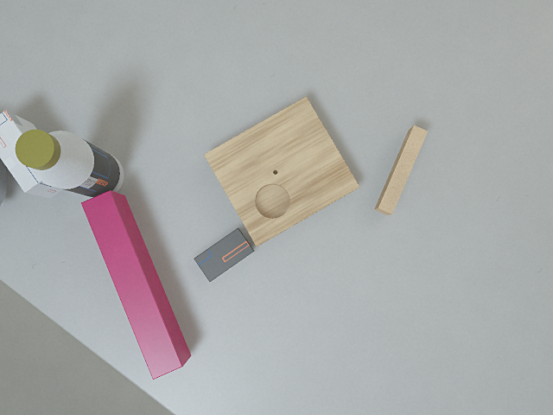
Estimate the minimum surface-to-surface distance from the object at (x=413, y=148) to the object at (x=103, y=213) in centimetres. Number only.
24
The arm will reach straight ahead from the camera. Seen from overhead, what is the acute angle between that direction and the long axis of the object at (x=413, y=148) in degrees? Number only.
24
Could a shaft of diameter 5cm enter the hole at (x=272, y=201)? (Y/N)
N.
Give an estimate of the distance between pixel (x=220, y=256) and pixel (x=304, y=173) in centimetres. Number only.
12
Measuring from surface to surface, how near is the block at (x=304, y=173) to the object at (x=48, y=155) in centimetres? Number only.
9
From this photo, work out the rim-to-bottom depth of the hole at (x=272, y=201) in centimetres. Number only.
1
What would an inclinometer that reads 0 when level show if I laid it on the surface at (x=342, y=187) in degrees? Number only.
0
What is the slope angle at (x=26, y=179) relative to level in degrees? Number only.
0
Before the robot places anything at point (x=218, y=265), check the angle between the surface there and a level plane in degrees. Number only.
0
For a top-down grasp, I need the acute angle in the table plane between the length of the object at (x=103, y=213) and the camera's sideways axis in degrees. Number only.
67
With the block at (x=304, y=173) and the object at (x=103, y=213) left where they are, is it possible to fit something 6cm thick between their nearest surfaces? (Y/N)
Y.
